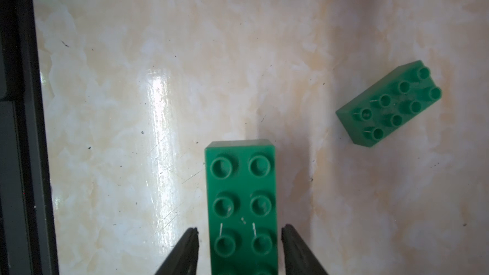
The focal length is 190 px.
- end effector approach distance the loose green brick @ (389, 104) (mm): 68
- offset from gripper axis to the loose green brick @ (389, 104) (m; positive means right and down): 0.107, -0.045
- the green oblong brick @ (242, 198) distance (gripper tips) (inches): 1.0
